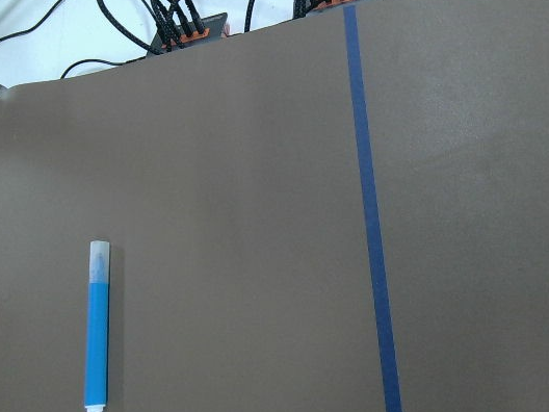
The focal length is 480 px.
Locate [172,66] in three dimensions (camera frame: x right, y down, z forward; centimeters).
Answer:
(-9.4, -12.9, 44.5)

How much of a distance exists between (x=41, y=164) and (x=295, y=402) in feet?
1.056

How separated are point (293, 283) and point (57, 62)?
0.488m

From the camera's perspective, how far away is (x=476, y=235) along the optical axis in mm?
322

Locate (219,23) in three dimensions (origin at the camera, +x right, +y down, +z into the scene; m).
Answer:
(-0.062, -0.207, 0.548)

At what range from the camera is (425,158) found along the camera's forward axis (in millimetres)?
349

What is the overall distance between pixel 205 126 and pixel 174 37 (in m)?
0.126

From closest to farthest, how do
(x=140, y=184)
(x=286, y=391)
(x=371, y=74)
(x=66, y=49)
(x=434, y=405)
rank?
(x=434, y=405) → (x=286, y=391) → (x=371, y=74) → (x=140, y=184) → (x=66, y=49)

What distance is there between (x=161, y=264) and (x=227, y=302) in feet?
0.218

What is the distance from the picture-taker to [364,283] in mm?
335

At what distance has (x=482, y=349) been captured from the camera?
0.986 ft

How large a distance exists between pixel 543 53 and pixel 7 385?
0.494 metres

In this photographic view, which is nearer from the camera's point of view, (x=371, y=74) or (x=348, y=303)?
(x=348, y=303)

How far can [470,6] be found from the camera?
373mm

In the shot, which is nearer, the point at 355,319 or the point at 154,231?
the point at 355,319

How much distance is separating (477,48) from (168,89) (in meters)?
0.260

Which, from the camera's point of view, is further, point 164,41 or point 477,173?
point 164,41

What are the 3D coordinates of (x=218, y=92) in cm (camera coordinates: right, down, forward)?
(-4.9, -9.9, 42.1)

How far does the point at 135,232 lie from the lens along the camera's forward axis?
1.328ft

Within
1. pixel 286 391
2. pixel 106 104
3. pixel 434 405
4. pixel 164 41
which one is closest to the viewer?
pixel 434 405

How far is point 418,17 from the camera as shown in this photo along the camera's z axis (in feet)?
1.261

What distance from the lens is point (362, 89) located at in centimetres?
38.0

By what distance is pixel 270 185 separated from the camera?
1.246 feet
